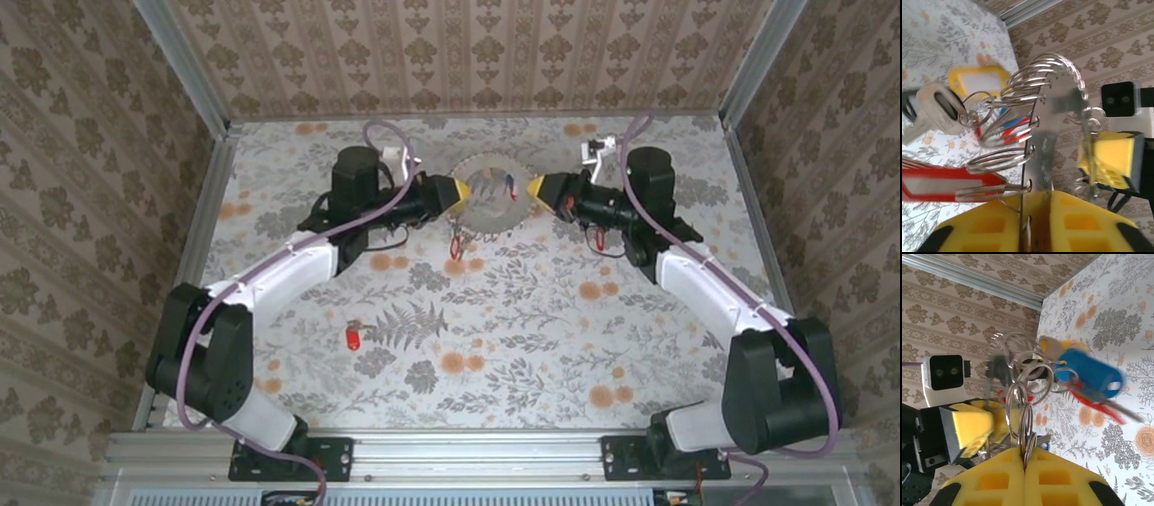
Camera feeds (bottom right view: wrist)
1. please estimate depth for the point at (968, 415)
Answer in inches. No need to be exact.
7 inches, roughly.
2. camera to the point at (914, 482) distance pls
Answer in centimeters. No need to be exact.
The point at (914, 482) sits about 28 centimeters away.
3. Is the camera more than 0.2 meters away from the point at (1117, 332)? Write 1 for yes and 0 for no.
1
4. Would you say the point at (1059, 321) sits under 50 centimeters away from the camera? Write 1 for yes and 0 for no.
0
